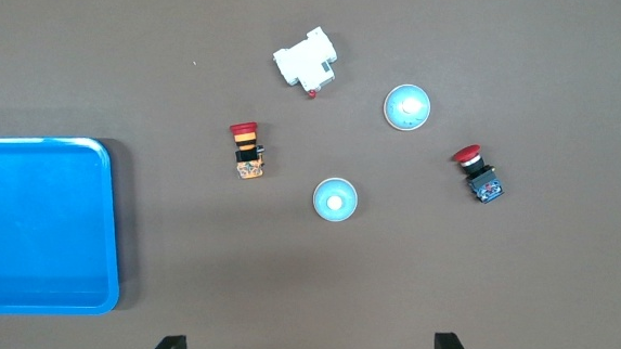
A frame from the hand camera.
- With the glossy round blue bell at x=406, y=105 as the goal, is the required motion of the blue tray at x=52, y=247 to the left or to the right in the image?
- right
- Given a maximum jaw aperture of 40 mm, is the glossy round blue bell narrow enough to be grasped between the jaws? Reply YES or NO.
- NO
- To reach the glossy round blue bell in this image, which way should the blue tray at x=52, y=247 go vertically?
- up
